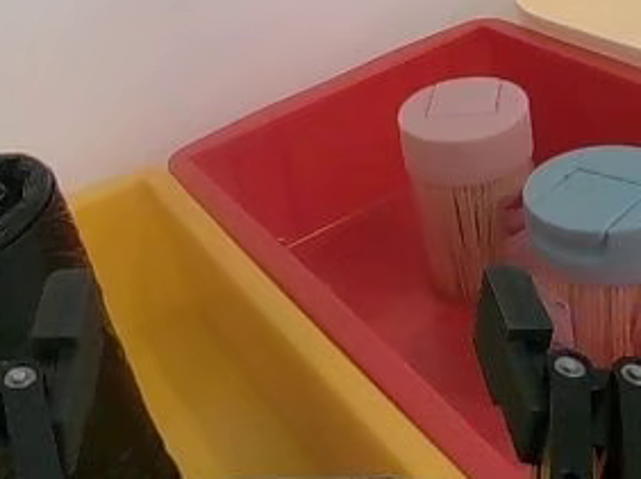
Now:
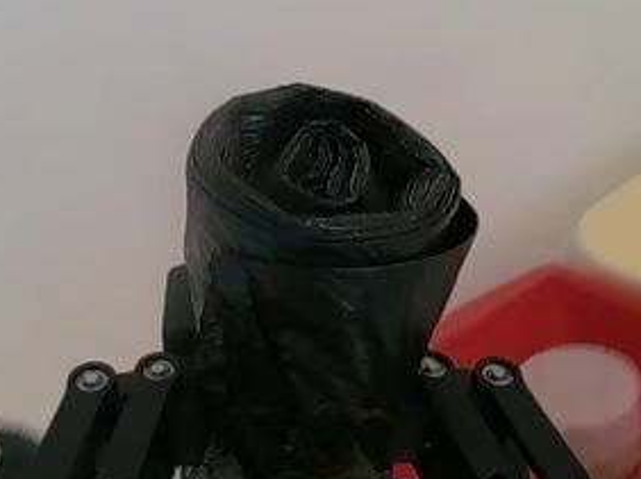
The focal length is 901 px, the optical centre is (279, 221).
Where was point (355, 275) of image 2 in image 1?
moved
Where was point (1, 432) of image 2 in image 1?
out of view
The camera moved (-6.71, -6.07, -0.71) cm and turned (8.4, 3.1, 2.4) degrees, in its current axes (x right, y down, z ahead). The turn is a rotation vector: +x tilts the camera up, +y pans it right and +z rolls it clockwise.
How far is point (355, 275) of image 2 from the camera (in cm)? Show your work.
Match in image 1: it moved, so can't triangulate
Estimated depth ≈ 13.6 cm
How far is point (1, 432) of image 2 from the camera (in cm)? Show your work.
Match in image 1: out of view, so can't triangulate
Estimated depth ≈ 28.3 cm
